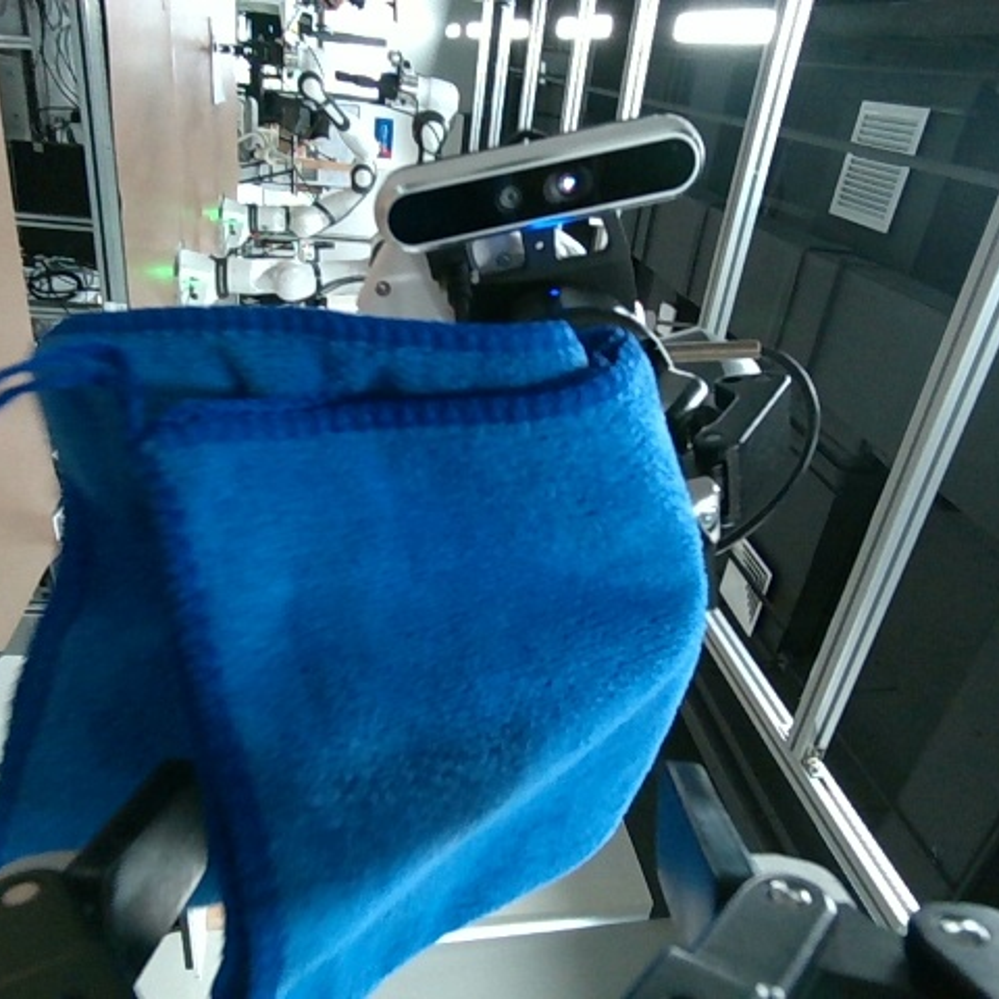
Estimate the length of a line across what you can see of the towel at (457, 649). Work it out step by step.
Actual span ≈ 12.9 cm
Edge pixels: (29, 659), (697, 644)
Apparent span = sqrt((697 - 29)^2 + (659 - 644)^2) = 668 px
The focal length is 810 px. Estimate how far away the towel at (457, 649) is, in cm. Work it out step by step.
Depth = focal length * actual span / apparent span = 810 * 12.9 / 668 = 15.6 cm
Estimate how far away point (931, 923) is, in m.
0.098
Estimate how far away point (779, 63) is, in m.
1.168
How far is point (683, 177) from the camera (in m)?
0.281
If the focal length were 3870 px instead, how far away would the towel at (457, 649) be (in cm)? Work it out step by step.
Depth = focal length * actual span / apparent span = 3870 * 12.9 / 668 = 74.7 cm
